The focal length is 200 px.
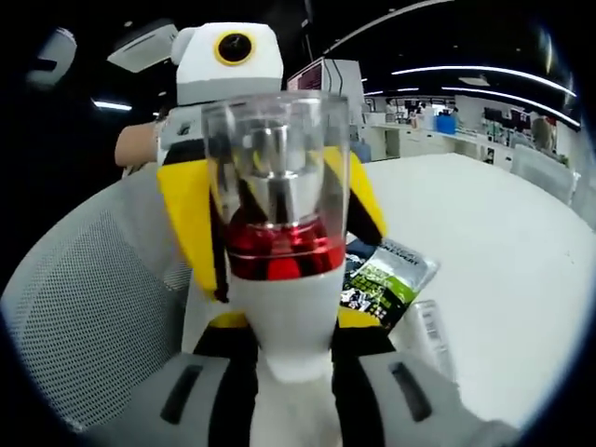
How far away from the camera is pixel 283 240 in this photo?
5.7cm

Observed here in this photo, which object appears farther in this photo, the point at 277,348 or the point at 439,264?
the point at 439,264

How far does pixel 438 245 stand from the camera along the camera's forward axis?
0.212 m

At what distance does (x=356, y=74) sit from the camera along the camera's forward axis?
3.526 metres

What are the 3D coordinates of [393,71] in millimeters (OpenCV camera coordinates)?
(2533, -3945, 3473)

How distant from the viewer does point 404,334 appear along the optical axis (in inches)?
4.56

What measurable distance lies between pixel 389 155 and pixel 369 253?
3930 millimetres

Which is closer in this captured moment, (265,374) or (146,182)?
(265,374)

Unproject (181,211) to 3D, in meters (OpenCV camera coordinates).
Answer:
(-0.042, -0.004, 0.063)

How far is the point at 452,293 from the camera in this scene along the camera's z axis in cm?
14.4

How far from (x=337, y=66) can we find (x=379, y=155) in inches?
93.80

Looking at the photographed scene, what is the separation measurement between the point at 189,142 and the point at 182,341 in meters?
0.180

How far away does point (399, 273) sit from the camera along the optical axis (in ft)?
0.613

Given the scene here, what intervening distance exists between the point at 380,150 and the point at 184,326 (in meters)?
3.896

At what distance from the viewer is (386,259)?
8.27 inches

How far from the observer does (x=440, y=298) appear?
0.146 meters

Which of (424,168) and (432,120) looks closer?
(424,168)
